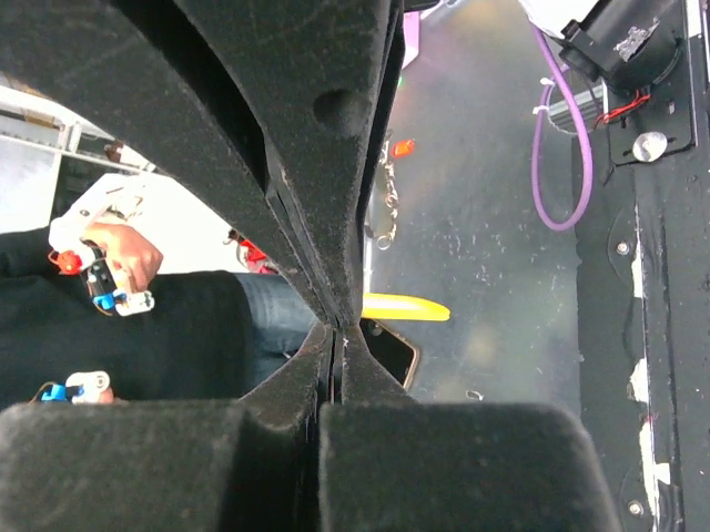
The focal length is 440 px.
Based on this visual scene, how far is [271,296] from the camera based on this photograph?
111.9 centimetres

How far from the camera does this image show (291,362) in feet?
0.330

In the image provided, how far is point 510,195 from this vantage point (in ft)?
1.791

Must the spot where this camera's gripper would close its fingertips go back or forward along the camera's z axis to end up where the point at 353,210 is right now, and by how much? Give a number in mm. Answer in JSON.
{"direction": "back", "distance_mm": 65}

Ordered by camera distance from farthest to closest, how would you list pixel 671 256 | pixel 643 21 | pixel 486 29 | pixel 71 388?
pixel 71 388
pixel 486 29
pixel 671 256
pixel 643 21

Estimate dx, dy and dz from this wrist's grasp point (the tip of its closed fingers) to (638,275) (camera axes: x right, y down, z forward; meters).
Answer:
(0.277, -0.013, 0.267)

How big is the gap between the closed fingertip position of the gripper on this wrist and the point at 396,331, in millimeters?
534

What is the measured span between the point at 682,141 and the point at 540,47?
0.732ft

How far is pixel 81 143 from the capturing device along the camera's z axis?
1868mm

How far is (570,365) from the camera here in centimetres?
45.7

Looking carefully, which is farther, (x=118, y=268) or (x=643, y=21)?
(x=118, y=268)

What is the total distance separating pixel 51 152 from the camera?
1.982 metres

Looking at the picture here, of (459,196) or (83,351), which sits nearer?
(459,196)

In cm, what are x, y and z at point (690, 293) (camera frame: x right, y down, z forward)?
(29.5, 2.2, 38.2)

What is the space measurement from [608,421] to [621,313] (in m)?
0.107

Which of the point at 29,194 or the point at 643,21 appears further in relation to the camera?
the point at 29,194

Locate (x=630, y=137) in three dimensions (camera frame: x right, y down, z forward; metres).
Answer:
(0.275, -0.132, 0.434)

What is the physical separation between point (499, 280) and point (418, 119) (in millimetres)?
316

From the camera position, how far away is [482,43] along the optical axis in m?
0.619

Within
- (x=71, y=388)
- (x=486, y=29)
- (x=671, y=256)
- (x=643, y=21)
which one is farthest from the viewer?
(x=71, y=388)

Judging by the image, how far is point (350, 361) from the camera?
0.327ft

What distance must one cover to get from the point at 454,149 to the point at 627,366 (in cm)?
36.8

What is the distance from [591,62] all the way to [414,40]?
16.94 inches

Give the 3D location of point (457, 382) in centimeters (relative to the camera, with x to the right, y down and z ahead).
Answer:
(13.1, 15.1, 57.2)

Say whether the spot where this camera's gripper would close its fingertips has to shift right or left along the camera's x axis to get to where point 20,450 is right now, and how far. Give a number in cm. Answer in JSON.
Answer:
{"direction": "left", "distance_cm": 1.9}

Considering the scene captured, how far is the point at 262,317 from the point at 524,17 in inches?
32.75

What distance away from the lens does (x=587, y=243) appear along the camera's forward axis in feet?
1.509
